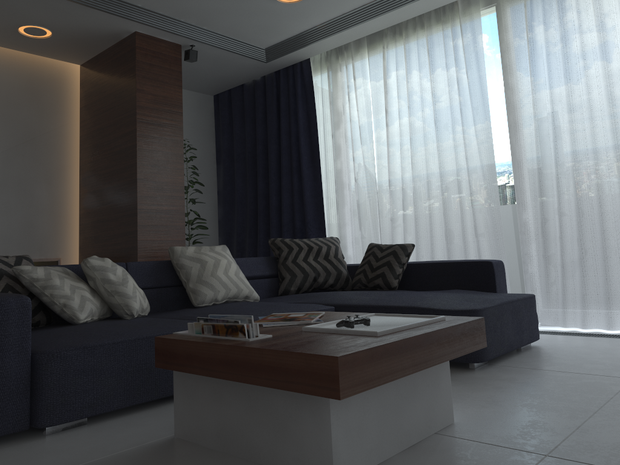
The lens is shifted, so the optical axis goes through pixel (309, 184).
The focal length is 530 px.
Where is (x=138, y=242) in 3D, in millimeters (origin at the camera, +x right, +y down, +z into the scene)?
(-1372, 463, 4289)

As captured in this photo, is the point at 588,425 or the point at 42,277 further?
the point at 42,277

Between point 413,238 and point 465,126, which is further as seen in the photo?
point 413,238

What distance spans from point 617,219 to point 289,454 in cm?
295

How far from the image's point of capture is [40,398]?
189cm

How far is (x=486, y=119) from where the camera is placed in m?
4.15

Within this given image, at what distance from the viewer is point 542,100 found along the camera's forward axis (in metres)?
3.83

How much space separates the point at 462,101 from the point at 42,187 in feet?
12.5

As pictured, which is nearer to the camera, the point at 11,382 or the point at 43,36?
the point at 11,382

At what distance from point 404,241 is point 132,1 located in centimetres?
289

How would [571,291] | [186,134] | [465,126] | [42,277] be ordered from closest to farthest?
[42,277], [571,291], [465,126], [186,134]

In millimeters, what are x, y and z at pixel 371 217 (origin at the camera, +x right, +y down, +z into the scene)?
(556, 292, 4834)

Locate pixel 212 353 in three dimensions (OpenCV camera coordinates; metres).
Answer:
(-0.29, 0.50, 1.59)

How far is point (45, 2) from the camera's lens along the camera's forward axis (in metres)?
3.96

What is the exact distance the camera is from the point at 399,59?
4758mm

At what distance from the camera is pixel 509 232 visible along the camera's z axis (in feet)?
13.4

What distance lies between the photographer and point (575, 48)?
12.2ft

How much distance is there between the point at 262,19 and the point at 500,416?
3537mm

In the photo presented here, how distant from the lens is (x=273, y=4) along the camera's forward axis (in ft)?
13.7

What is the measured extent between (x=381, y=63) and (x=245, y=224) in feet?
7.54

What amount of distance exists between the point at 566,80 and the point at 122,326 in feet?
10.5

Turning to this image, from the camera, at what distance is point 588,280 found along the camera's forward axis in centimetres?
354

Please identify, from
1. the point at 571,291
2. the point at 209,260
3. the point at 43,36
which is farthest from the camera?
the point at 43,36
